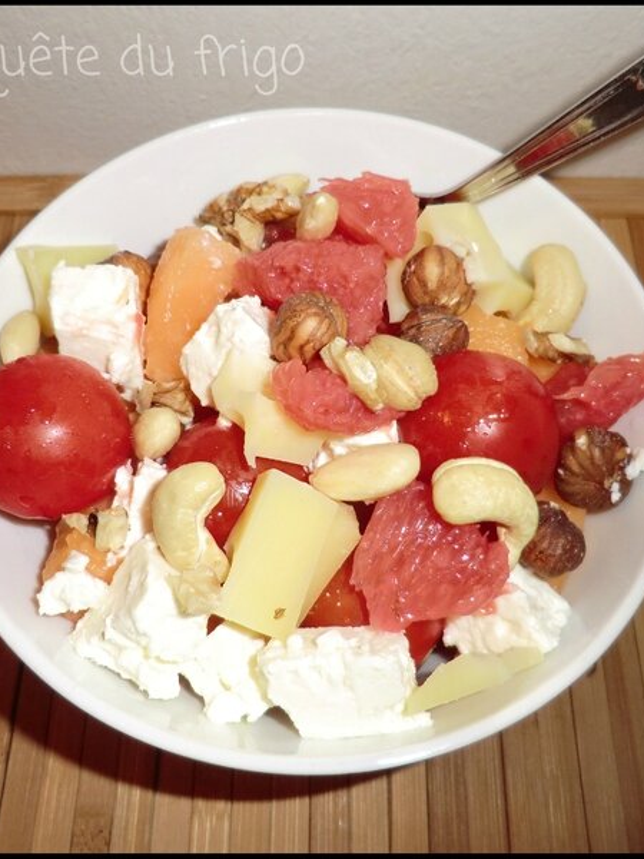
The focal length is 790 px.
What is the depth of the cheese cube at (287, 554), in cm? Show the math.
Edge pixels: (316, 489), (249, 631)
True size: about 3.2 cm
Size in the image = sqrt((316 - 249)^2 + (631 - 489)^2) = 157 px
Distance = focal length * true size / size in the image = 790 * 3.2 / 157 = 16.1 cm
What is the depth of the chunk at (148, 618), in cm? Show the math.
Edge pixels: (154, 544), (77, 652)
True size: about 2.6 cm
Size in the image = sqrt((154 - 77)^2 + (652 - 544)^2) = 133 px
Distance = focal length * true size / size in the image = 790 * 2.6 / 133 = 15.4 cm
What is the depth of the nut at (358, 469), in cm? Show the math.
Edge pixels: (320, 492), (417, 450)
True size: about 2.2 cm
Size in the image = sqrt((417 - 320)^2 + (492 - 450)^2) = 106 px
Distance = focal length * true size / size in the image = 790 * 2.2 / 106 = 16.4 cm
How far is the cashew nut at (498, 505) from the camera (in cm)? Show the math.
Edge pixels: (435, 469), (534, 535)
True size: about 2.4 cm
Size in the image = sqrt((534 - 435)^2 + (535 - 469)^2) = 119 px
Distance = focal length * true size / size in the image = 790 * 2.4 / 119 = 15.9 cm
